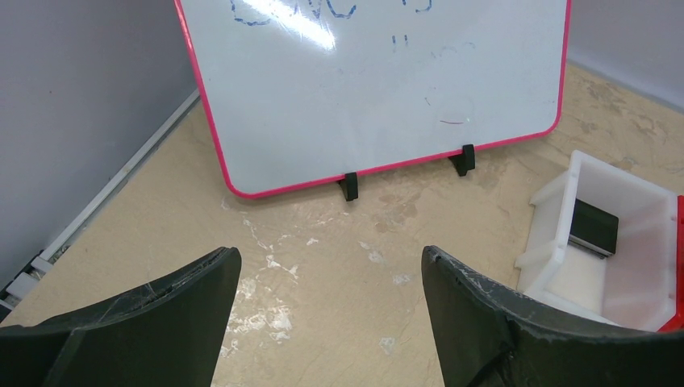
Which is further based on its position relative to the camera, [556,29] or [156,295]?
[556,29]

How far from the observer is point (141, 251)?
0.362 meters

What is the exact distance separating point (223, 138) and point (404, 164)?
0.665 ft

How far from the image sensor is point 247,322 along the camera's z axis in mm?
346

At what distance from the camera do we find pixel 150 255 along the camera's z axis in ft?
1.187

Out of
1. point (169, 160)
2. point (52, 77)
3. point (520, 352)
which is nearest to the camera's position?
point (520, 352)

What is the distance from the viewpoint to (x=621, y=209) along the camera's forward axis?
418 mm

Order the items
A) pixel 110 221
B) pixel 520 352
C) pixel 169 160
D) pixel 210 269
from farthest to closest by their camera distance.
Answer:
pixel 169 160, pixel 110 221, pixel 210 269, pixel 520 352

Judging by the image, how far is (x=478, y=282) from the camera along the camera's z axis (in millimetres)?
100

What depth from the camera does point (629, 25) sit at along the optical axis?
508 mm

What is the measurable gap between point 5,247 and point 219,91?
264 millimetres

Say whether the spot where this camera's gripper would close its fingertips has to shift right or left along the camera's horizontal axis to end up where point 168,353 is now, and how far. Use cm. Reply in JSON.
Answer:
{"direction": "left", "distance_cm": 3.8}

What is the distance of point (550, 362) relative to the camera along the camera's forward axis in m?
0.057

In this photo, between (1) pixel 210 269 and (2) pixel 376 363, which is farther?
(2) pixel 376 363

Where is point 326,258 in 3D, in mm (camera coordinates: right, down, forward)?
(-23, 68, 382)

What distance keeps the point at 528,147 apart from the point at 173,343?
500 mm

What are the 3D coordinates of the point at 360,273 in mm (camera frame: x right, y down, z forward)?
(15, 84, 379)

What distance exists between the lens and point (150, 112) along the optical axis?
1.418 ft

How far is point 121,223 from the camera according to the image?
37.1 cm

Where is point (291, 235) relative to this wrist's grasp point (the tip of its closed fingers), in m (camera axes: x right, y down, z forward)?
(-0.054, 0.019, 0.239)

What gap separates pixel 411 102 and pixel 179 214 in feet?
0.939

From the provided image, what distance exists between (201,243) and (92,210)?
5.40 inches

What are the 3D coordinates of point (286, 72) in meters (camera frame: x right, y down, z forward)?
(-0.060, -0.123, 0.344)

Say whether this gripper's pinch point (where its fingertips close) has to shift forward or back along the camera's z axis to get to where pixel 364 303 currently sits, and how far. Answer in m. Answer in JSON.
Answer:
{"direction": "forward", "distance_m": 0.219}

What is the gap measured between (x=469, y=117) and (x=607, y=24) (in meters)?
0.321

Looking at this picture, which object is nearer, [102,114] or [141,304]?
[141,304]

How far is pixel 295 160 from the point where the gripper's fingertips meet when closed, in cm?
24.1
